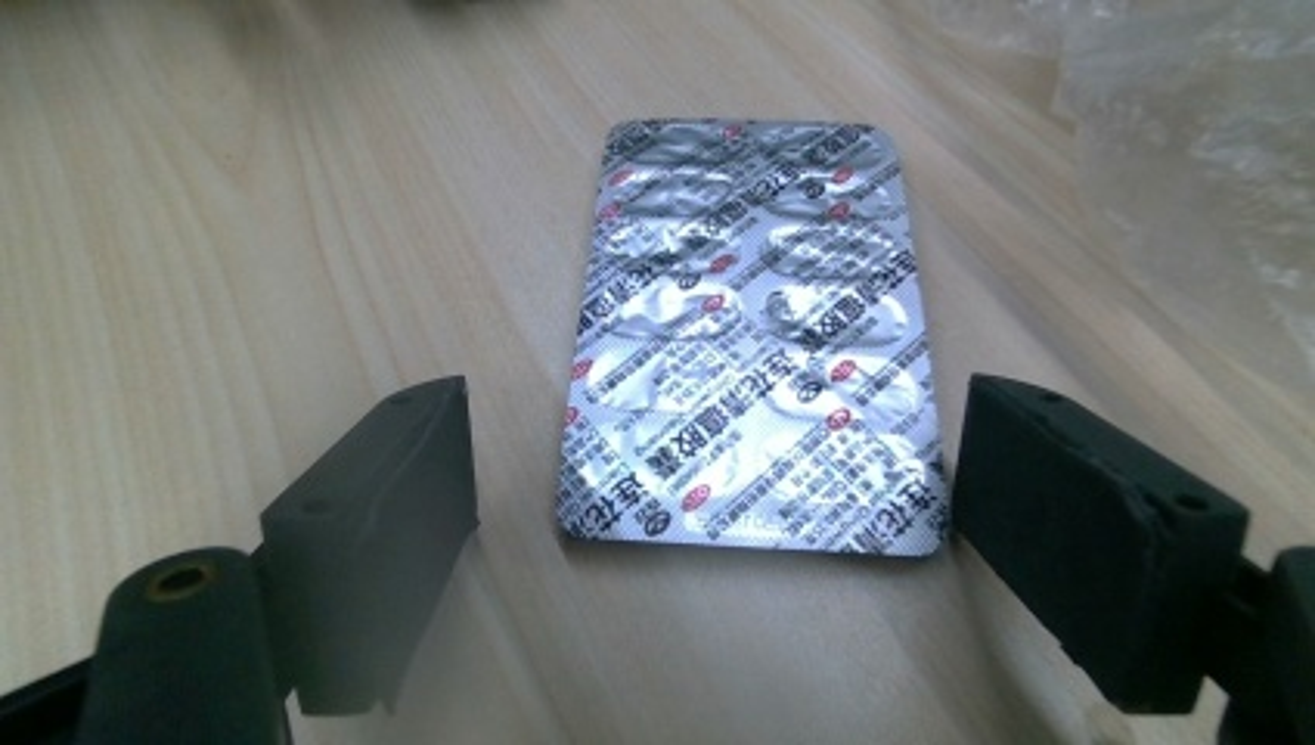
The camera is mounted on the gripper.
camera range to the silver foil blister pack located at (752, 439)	10.7 centimeters.
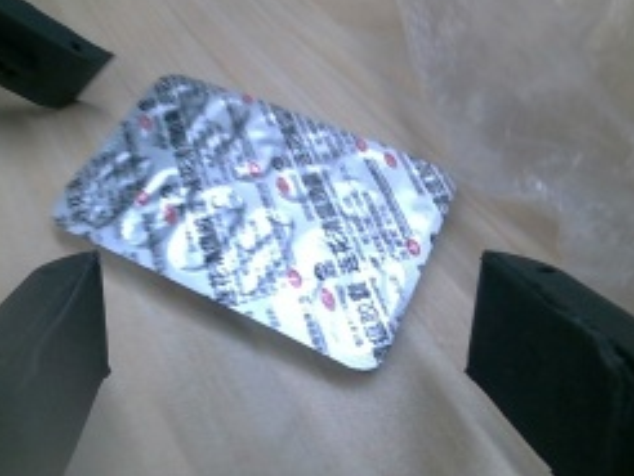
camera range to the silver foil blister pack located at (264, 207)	14.1 centimeters.
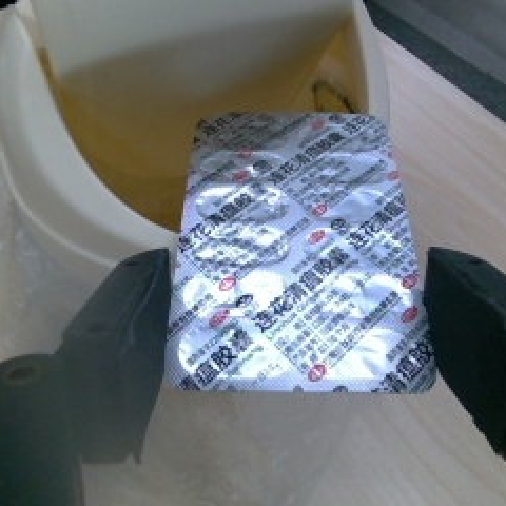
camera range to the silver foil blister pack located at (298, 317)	9.3 centimeters.
